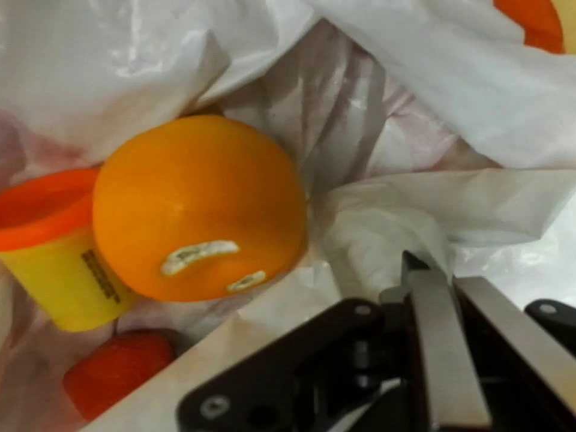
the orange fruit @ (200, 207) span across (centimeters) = 7.3
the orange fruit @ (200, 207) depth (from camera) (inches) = 5.6
